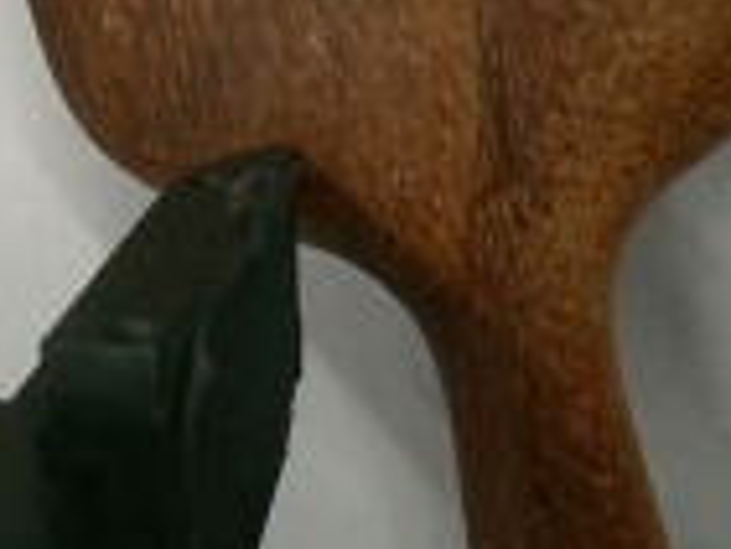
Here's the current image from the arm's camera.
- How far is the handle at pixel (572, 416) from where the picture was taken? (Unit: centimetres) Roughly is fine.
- The handle at pixel (572, 416) sits about 9 centimetres away.
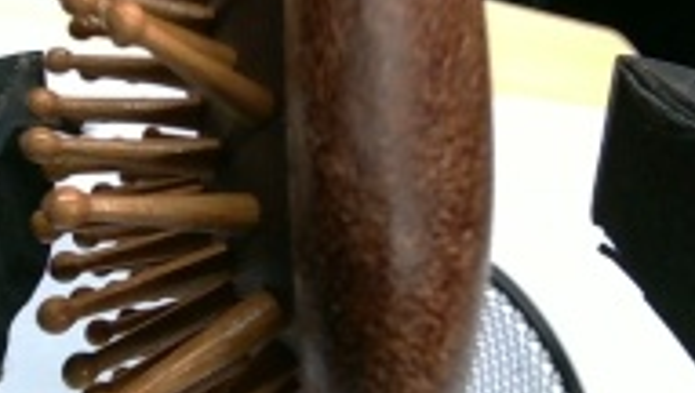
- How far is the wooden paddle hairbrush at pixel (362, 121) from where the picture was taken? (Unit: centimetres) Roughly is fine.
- The wooden paddle hairbrush at pixel (362, 121) sits about 5 centimetres away.
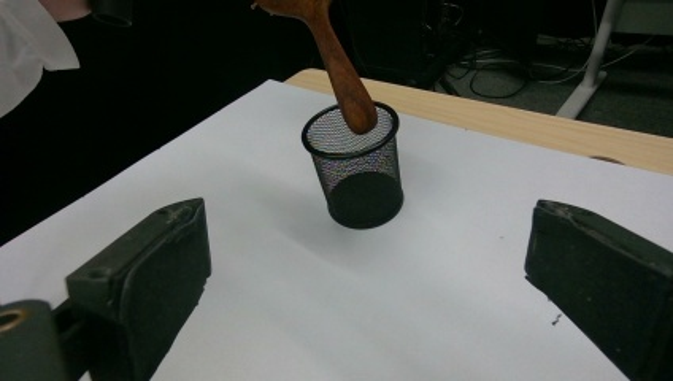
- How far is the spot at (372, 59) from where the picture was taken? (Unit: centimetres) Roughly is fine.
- The spot at (372, 59) sits about 171 centimetres away.
